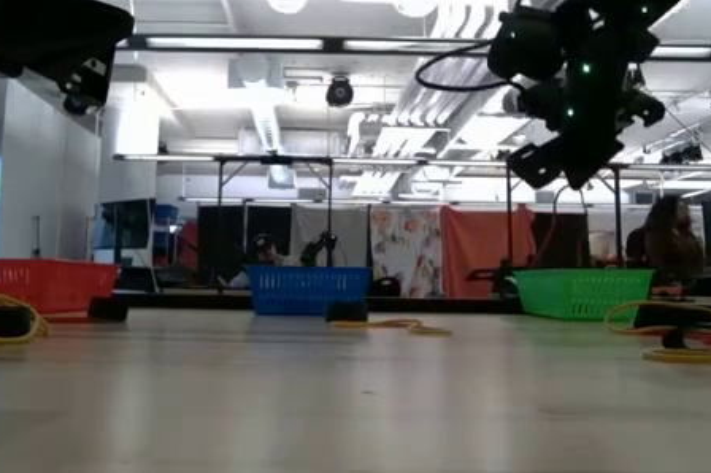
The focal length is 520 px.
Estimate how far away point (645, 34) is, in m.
0.48
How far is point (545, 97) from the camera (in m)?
0.59
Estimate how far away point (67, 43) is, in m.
0.30
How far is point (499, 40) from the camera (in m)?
0.56
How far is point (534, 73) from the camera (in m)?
0.55
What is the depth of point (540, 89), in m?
0.61
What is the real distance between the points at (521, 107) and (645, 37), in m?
0.14
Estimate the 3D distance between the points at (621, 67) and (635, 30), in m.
0.03
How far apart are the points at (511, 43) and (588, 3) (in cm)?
7.6
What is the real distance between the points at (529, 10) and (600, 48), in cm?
10.2
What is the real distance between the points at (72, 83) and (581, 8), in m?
0.47
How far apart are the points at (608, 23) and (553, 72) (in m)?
0.07
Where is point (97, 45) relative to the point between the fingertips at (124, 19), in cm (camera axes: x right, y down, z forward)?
-2.0, 1.1, 1.0
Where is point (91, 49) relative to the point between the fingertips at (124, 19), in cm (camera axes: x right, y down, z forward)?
-2.5, 1.2, 1.4
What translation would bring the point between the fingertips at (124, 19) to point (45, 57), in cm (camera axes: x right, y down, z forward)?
-5.7, 1.5, 2.1
